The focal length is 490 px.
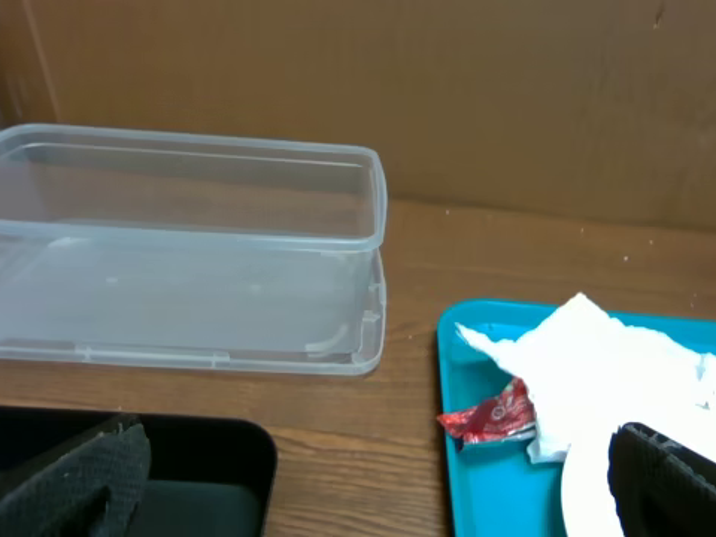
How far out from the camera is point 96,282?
0.32m

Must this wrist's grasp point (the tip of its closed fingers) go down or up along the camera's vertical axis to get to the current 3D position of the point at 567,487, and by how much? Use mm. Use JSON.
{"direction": "down", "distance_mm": 81}

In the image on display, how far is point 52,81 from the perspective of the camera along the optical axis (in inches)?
24.41

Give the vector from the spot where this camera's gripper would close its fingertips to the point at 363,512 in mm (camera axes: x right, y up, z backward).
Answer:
(-1, -94, -157)

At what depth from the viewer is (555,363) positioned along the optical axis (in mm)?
336

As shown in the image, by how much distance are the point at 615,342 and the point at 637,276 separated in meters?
0.17

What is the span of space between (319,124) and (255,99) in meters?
0.08

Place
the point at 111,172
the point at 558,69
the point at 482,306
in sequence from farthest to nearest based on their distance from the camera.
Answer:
the point at 558,69 → the point at 111,172 → the point at 482,306

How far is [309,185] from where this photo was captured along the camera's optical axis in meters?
0.45

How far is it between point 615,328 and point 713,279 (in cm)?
21.4

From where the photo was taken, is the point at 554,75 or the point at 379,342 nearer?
the point at 379,342

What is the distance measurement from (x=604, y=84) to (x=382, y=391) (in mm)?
430

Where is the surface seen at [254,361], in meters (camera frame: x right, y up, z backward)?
(-0.072, -0.065, -0.340)

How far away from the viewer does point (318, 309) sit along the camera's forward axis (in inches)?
12.74

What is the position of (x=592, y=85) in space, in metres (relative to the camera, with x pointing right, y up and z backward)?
(0.261, 0.203, -0.523)

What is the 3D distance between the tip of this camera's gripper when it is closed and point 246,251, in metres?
0.21

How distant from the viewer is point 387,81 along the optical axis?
0.56m

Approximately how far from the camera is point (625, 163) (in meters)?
0.56

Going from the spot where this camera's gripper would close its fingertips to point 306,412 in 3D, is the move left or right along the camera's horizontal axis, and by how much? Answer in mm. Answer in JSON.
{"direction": "left", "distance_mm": 36}

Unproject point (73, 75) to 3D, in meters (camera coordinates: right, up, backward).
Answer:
(-0.350, 0.238, -0.612)

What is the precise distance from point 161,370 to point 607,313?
1.152 ft

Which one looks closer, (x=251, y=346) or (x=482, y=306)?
(x=251, y=346)

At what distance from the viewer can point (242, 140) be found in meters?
0.44

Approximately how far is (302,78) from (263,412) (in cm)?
40.8

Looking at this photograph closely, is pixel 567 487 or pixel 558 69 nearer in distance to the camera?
pixel 567 487

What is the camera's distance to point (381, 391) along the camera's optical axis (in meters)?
0.33

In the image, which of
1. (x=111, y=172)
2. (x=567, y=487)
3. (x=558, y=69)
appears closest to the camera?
(x=567, y=487)
